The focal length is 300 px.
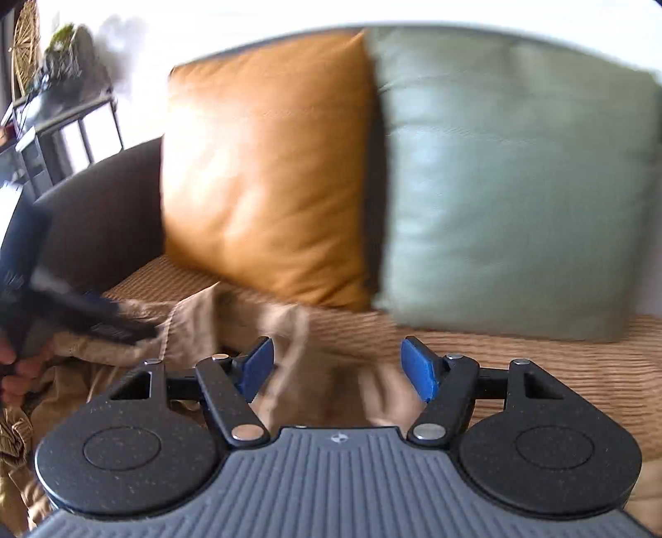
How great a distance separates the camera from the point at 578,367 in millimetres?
282

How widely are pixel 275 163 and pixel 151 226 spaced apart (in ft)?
1.287

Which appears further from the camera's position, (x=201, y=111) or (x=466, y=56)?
(x=201, y=111)

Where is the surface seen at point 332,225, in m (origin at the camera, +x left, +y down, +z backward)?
(0.006, -0.059, -0.414)

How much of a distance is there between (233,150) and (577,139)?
17.52 inches

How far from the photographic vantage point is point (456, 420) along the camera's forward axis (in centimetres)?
6.0

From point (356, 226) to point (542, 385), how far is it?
1.195 ft

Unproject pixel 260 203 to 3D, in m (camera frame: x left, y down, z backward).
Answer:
(0.107, -0.091, -0.417)

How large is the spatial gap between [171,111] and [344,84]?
1.076 ft

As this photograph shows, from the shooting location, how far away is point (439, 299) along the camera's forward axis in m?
0.385

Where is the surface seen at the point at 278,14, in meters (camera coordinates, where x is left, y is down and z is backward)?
(0.118, -0.512, -0.462)

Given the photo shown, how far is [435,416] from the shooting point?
0.062m

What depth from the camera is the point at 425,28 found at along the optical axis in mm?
289

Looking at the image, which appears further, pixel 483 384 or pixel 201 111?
pixel 201 111

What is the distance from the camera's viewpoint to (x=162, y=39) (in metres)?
0.555

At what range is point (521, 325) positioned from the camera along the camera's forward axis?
35.7 centimetres

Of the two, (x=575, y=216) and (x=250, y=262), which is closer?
(x=575, y=216)

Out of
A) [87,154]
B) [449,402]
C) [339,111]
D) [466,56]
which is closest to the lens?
[449,402]

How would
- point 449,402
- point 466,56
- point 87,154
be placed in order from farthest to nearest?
point 87,154, point 466,56, point 449,402

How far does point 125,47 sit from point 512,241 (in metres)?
1.088

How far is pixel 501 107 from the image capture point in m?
0.271

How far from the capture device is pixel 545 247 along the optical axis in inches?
12.05

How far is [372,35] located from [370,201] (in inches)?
9.18
